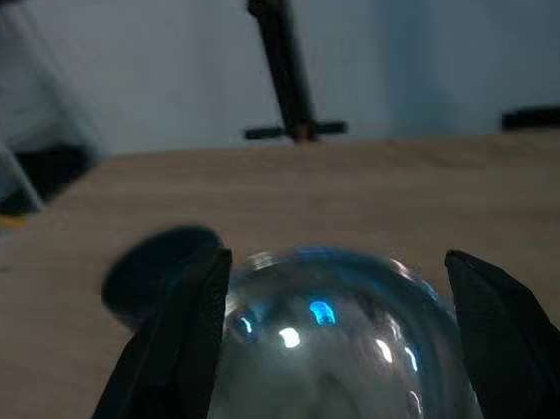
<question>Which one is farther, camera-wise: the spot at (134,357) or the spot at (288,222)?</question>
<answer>the spot at (288,222)</answer>
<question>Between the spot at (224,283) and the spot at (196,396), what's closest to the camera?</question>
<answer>the spot at (196,396)</answer>
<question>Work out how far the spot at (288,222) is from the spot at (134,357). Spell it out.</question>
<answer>thirty-five centimetres</answer>
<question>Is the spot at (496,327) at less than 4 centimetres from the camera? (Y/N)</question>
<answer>N</answer>
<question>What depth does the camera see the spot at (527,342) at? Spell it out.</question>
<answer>seven centimetres</answer>
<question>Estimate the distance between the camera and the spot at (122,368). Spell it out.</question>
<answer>seven centimetres</answer>
